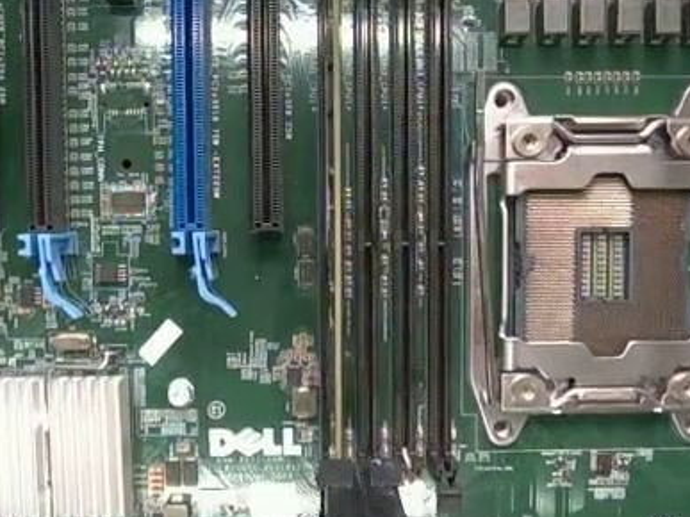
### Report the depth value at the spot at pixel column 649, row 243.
20.3 cm

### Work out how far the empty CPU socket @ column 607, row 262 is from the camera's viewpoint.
20.4 cm

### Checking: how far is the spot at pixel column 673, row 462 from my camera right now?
20.8 cm

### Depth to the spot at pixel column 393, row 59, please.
19.9 cm

